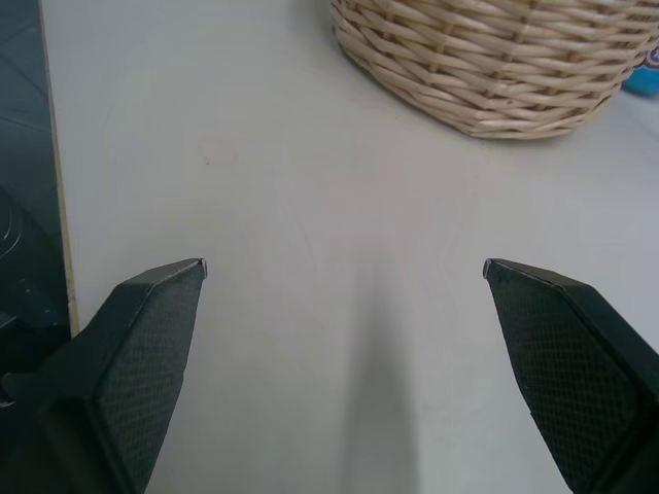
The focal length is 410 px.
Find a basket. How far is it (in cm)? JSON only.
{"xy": [494, 62], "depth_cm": 20.1}
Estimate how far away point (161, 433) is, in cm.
7.3
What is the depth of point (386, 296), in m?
0.150
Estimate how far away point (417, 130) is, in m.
0.221
